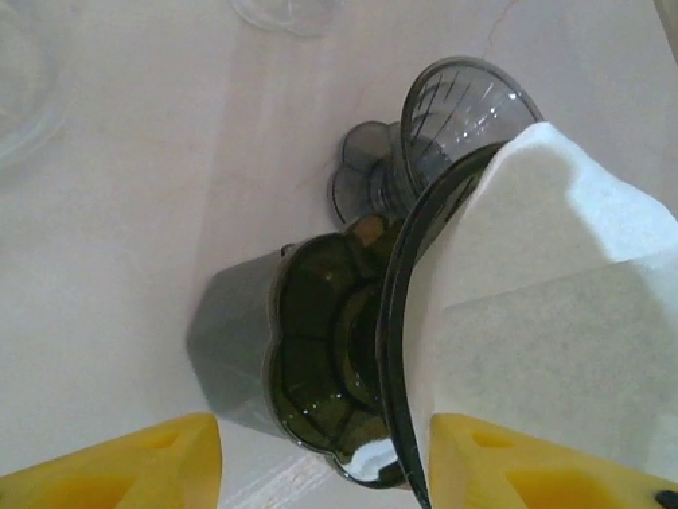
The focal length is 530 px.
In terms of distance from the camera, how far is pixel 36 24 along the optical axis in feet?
0.786

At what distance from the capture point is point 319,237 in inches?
7.19

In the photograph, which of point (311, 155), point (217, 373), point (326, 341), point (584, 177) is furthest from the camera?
point (311, 155)

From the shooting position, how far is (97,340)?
0.234 metres

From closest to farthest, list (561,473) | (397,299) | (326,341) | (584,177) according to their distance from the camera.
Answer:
(561,473) < (397,299) < (584,177) < (326,341)

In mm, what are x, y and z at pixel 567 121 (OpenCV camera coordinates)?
(188, -110, 441)

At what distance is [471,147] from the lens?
30.9 centimetres

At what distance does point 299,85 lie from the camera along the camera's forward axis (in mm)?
310

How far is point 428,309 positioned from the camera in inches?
4.41

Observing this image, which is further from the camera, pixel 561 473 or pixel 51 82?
pixel 51 82

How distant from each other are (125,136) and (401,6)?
0.711ft

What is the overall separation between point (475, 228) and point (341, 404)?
0.084 m

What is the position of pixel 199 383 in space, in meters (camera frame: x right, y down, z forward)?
(-0.068, 0.062, 0.255)

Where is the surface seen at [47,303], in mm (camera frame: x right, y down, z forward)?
(-127, 22, 226)

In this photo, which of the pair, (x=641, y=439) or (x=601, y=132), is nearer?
(x=641, y=439)

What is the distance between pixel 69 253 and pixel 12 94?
76 millimetres

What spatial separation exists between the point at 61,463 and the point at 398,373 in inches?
2.45

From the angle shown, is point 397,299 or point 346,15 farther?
point 346,15

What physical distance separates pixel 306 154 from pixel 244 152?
38mm

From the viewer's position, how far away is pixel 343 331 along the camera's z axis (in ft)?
0.590

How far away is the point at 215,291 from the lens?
10.47 inches

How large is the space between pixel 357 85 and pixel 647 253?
22.5cm

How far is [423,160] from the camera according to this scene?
319mm
